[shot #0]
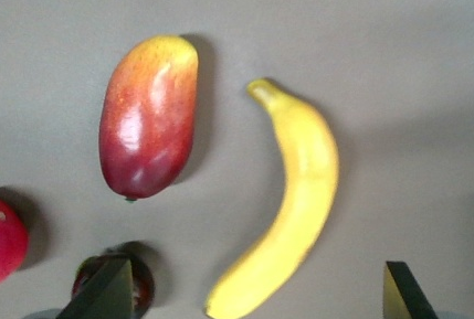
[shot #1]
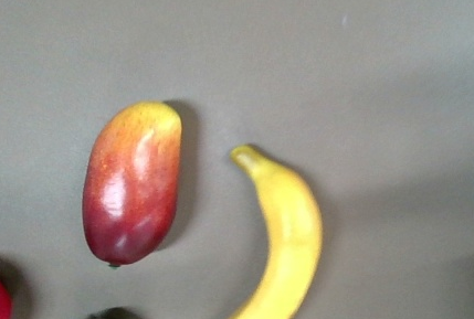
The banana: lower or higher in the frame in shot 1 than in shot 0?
lower

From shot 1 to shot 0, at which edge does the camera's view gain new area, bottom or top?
bottom

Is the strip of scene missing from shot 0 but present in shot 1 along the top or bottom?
top

